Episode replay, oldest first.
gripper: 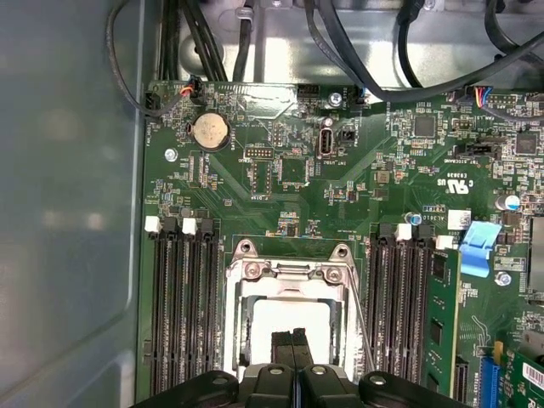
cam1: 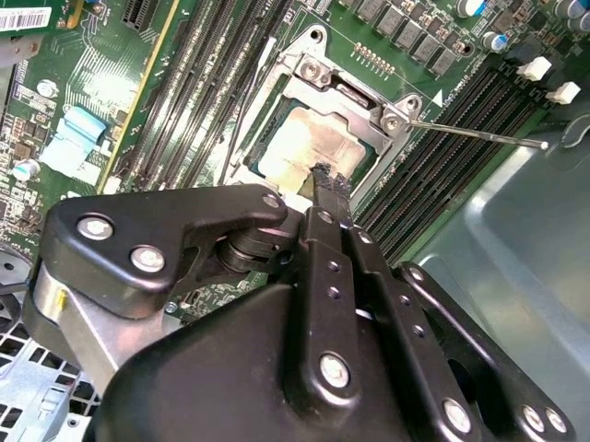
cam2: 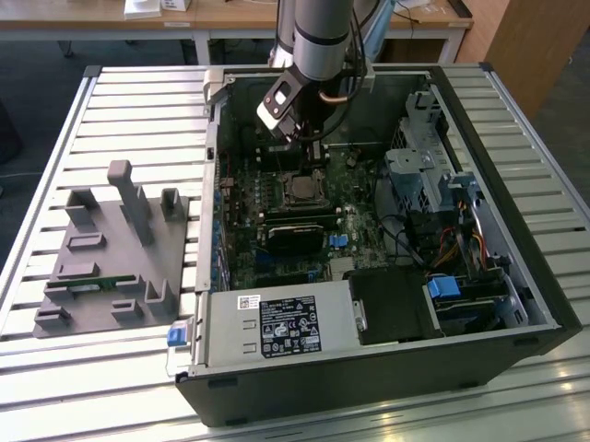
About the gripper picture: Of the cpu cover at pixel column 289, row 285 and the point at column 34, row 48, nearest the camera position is the point at column 34, row 48.
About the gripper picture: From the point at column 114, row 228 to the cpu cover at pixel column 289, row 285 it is 9.8 cm.
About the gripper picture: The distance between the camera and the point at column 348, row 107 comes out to 19.4 cm.
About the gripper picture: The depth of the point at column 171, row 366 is 19.7 cm.
